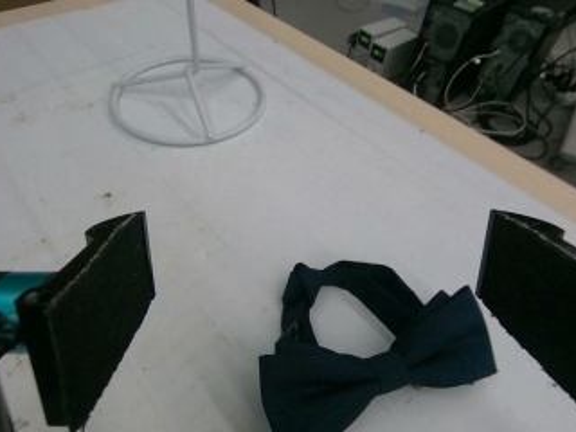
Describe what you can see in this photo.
A dark navy bow tie with its band lies on a white table between two black gripper fingers. Behind it stands a white wire stand with a round base. In the background at the upper right there is electronic equipment with tangled cables.
I'd like the distance from the camera to the surface at column 450, row 229. (Unit: millimetres)
~275 mm
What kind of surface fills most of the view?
A white tabletop with a few marks
Quick check: how far is the white worktop at column 0, row 189 from the surface at column 450, row 229? (Unit: millimetres)
~316 mm
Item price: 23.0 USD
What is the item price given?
23.0 USD
How far back from the lens is the white worktop at column 0, row 189? (Unit: millimetres)
~266 mm
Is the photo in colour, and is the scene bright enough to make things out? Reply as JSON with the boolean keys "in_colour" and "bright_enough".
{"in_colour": true, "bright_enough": true}
